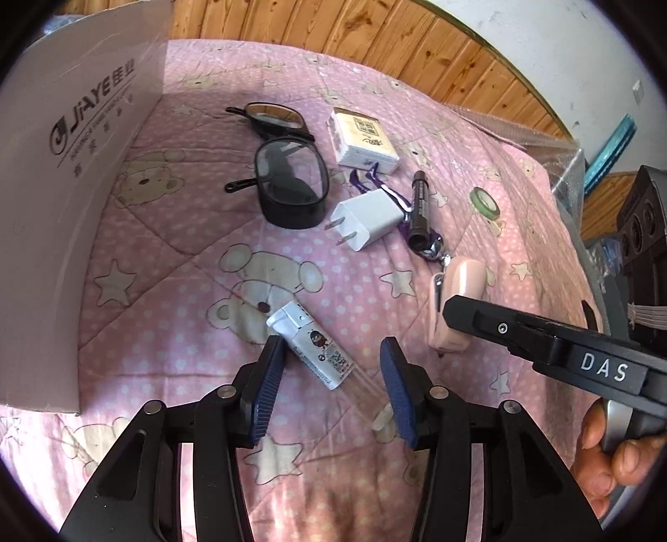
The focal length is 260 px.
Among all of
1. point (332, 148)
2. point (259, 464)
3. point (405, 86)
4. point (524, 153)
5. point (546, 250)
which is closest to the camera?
point (259, 464)

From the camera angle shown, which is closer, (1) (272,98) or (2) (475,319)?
(2) (475,319)

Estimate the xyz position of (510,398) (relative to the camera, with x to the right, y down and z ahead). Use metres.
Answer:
(0.150, 0.101, 0.156)

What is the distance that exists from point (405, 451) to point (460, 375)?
6.6 cm

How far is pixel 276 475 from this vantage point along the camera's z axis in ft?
0.299

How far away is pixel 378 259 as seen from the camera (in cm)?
17.1

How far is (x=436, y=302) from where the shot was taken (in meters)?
0.152

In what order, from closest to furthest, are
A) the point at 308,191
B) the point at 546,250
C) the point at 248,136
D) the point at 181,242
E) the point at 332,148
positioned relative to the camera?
the point at 181,242 → the point at 308,191 → the point at 248,136 → the point at 332,148 → the point at 546,250

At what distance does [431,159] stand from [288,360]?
292 mm

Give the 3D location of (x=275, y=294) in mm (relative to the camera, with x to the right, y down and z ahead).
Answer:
(-29, 10, 135)

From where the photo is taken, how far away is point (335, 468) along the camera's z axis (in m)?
0.101

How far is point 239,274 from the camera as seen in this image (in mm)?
133

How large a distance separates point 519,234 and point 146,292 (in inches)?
14.36

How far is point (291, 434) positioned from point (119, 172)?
0.670ft

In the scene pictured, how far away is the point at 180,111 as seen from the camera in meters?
0.179

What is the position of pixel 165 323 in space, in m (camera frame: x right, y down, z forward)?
(-0.080, 0.023, 0.106)

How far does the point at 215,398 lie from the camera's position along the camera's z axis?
7.2 centimetres

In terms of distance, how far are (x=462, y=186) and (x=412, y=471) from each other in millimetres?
310

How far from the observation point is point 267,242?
0.148 meters

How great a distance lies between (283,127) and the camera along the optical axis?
0.168 metres

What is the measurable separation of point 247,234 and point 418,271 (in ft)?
0.395

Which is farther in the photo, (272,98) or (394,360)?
(272,98)

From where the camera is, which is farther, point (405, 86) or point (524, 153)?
point (524, 153)
